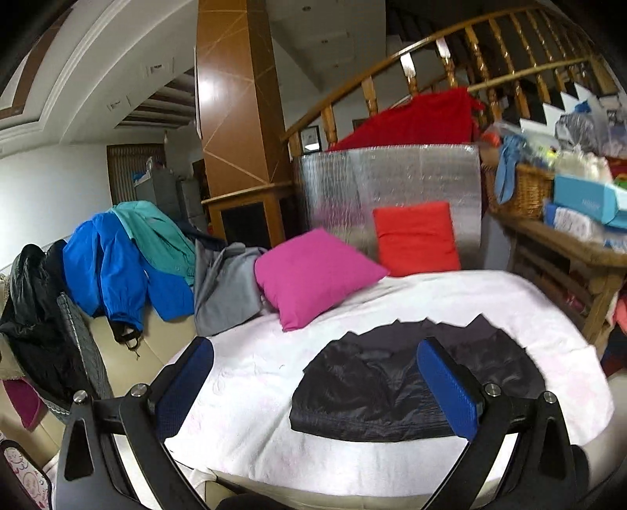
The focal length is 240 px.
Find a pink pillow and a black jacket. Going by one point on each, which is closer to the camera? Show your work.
Pink pillow: pixel (312, 271), depth ≈ 80.1 cm
Black jacket: pixel (362, 388), depth ≈ 41.4 cm
Comparison: 41.4 < 80.1
Closer to the camera: black jacket
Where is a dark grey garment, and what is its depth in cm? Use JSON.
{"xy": [227, 294], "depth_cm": 83.9}
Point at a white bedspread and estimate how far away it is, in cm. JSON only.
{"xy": [236, 429], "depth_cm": 40.4}
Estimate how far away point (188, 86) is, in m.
2.517
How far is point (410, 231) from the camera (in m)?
1.107
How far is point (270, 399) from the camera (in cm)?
47.4
